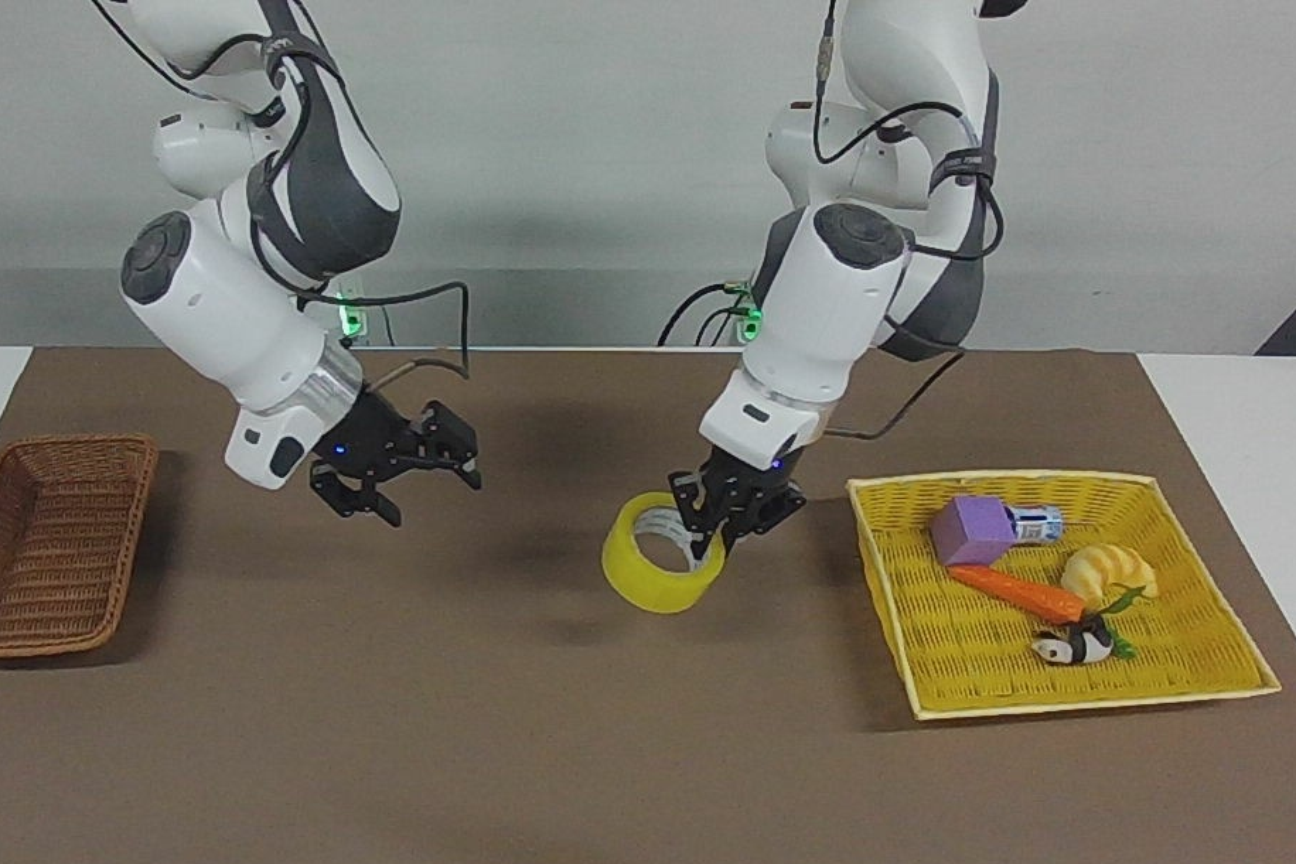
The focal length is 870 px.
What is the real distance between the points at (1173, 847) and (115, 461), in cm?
123.0
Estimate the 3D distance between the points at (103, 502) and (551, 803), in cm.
65.5
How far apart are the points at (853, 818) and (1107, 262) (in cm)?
165.8
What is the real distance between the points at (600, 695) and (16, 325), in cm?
178.8
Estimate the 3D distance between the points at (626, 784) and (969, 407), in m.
0.718
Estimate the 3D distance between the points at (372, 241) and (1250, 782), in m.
1.010
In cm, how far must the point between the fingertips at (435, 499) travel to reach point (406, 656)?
21.5
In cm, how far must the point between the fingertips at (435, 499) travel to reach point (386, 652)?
22.1
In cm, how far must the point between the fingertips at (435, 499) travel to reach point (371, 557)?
23.2
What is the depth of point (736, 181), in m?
1.751
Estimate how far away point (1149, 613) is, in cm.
99.3
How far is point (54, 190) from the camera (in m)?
1.742
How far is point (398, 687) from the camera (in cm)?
93.6
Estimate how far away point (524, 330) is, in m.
2.056
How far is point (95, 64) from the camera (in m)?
1.543
